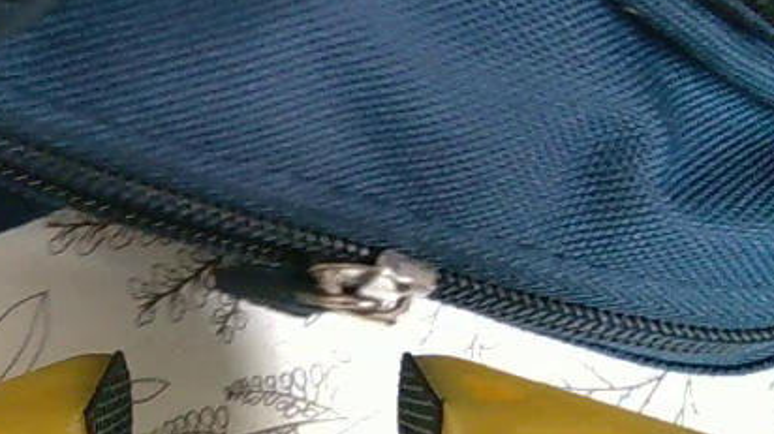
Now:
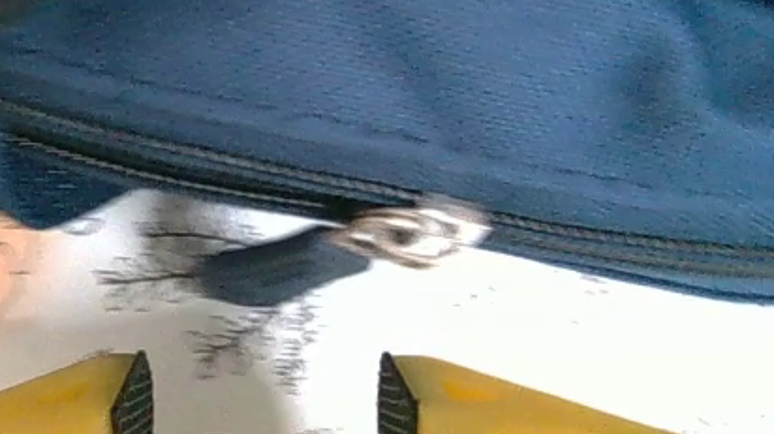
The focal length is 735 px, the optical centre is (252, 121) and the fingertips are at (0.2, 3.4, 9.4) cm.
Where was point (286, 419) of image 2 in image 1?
[219, 367]
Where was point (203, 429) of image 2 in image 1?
[139, 373]
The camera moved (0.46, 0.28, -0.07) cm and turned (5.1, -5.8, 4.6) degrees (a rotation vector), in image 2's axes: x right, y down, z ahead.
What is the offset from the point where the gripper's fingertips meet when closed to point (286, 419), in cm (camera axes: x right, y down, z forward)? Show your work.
In image 1: (219, 367)
Lens distortion: small
With the camera's turn undone = (219, 367) rotated by (-5.1, 5.8, -4.6) degrees = (317, 442)
Parallax in x = 317 − 286 = 31 px
Pixels from centre = 317 − 252 = 65 px
Depth = (focal length × move right − pixels from centre × move ahead) / parallax = (735 × 0.46 − 65 × (-0.07)) / 31 = (338.1 − (-4.55)) / 31 = 342.65 / 31 = 11.1 cm
Right of the camera = (x − centre x) × depth / focal length = (286 − 252) × 11.1 / 735 = 0.5 cm
Down from the camera = (y − centre y) × depth / focal length = (419 − 121) × 11.1 / 735 = 4.5 cm
From the fingertips = (right, down, depth) − fingertips = (0.5, 4.5, 11.1) − (0.2, 3.4, 9.4) = (0.3, 1.1, 1.7) cm
Between the fingers? maybe
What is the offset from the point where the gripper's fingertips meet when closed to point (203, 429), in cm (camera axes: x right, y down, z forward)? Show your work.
In image 1: (139, 373)
Lens distortion: small
With the camera's turn undone = (139, 373) rotated by (-5.1, 5.8, -4.6) degrees = (235, 451)
Parallax in x = 235 − 203 = 32 px
Pixels from centre = 235 − 252 = -17 px
Depth = (focal length × move right − pixels from centre × move ahead) / parallax = (735 × 0.46 − (-17) × (-0.07)) / 32 = (338.1 − 1.19) / 32 = 336.91 / 32 = 10.5 cm
Right of the camera = (x − centre x) × depth / focal length = (203 − 252) × 10.5 / 735 = -0.7 cm
Down from the camera = (y − centre y) × depth / focal length = (429 − 121) × 10.5 / 735 = 4.4 cm
From the fingertips = (right, down, depth) − fingertips = (-0.7, 4.4, 10.5) − (0.2, 3.4, 9.4) = (-0.9, 1.0, 1.1) cm
Between the fingers? maybe
